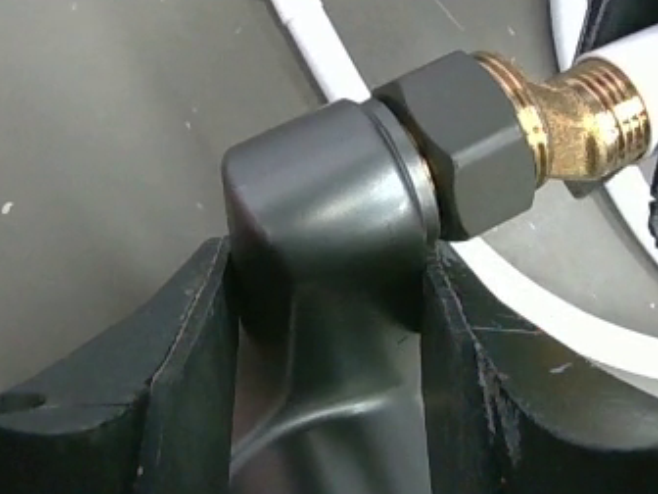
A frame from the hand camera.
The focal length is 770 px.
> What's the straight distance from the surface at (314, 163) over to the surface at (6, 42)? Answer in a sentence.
A straight line from the surface at (314, 163) to the surface at (6, 42) would be 175 millimetres long.
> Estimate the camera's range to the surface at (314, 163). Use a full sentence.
The distance between the camera and the surface at (314, 163) comes out to 113 millimetres.
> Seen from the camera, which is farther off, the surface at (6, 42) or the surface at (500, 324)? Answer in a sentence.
Seen from the camera, of the surface at (6, 42) and the surface at (500, 324) the further one is the surface at (6, 42).
